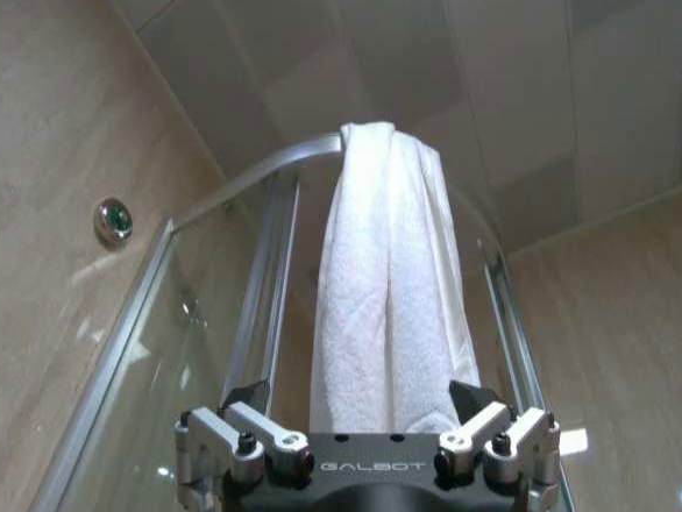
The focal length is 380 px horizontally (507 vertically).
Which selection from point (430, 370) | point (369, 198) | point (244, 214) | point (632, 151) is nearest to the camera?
point (430, 370)

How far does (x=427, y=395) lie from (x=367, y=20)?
93.0 centimetres

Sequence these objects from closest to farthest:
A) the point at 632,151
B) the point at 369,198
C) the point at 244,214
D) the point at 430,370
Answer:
the point at 430,370 < the point at 369,198 < the point at 244,214 < the point at 632,151

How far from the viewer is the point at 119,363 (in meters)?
0.838

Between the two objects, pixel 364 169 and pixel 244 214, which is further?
pixel 244 214

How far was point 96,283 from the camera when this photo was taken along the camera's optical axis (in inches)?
34.24

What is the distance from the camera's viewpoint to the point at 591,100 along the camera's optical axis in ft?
3.955

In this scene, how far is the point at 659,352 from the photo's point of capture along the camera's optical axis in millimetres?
1109

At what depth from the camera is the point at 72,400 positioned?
0.756m

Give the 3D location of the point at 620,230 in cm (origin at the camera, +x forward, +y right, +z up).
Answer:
(137.3, 102.0, 6.8)

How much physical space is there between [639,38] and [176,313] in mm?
1445

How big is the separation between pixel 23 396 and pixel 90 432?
0.403 ft

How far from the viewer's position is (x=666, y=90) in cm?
117.7

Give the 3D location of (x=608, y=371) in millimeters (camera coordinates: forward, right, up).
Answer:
(1143, 816, -265)

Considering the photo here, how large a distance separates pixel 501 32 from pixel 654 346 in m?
0.839

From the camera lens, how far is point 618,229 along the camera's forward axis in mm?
1382

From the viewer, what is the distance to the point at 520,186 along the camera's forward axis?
1.381 m

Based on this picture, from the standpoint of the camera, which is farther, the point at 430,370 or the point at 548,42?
the point at 548,42

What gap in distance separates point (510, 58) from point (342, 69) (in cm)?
50.9

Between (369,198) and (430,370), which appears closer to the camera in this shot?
(430,370)

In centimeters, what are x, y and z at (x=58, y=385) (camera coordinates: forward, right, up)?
(73.9, -55.8, -19.2)

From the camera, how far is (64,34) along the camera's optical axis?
0.965 meters

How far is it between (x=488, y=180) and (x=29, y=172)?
1.328 meters
